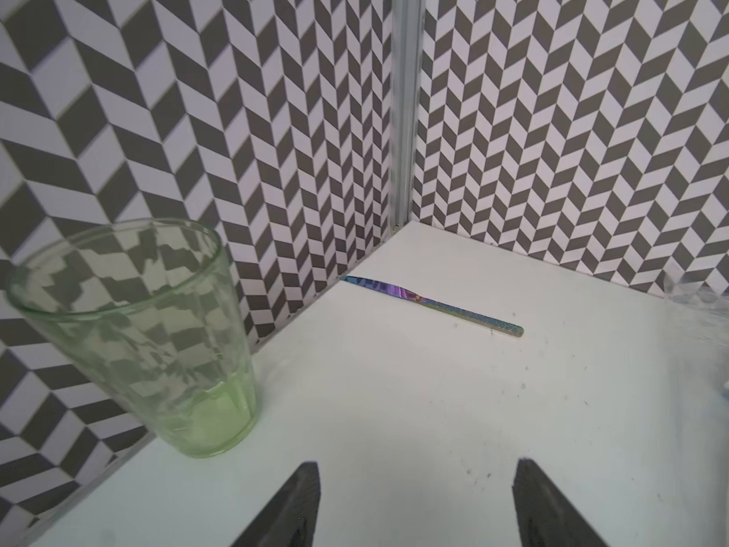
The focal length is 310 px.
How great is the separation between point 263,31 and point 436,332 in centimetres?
30.6

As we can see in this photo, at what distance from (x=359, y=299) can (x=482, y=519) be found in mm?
231

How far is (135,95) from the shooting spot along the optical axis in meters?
0.22

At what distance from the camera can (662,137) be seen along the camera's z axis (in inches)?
13.01

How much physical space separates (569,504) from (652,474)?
23.8cm

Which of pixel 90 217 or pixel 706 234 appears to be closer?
pixel 90 217

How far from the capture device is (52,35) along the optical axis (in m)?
0.19

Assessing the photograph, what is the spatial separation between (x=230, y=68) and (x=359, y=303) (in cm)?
23.5

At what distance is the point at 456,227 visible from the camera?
524mm

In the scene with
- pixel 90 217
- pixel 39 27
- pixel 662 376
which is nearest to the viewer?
pixel 39 27

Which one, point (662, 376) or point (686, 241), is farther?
point (686, 241)

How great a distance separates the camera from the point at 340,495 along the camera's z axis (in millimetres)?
202

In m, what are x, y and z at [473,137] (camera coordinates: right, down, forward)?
(0.165, -0.187, 0.447)

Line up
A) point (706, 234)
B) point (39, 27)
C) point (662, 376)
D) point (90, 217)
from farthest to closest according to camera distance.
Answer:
1. point (706, 234)
2. point (662, 376)
3. point (90, 217)
4. point (39, 27)

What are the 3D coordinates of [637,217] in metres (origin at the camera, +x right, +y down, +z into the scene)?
(0.363, -0.070, 0.374)

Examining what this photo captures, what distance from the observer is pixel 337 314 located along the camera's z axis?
34.5 centimetres

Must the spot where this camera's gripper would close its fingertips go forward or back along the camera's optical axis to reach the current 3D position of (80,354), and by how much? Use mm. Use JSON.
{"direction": "forward", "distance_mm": 59}

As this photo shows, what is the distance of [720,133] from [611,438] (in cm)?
33.9

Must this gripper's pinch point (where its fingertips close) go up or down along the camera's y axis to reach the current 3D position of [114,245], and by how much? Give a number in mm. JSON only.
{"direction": "up", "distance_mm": 70}

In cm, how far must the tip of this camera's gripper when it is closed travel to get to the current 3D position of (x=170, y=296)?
12.3

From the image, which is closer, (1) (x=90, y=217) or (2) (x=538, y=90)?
(1) (x=90, y=217)

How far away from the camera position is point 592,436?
22.8cm

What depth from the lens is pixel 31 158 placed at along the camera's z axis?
0.20 meters

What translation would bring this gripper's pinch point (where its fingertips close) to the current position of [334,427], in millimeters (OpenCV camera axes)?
(-32, 59, 146)

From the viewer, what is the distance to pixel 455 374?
28.0cm

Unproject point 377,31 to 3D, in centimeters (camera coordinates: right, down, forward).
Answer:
(2.0, -29.0, 40.6)

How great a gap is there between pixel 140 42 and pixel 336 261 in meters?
0.31
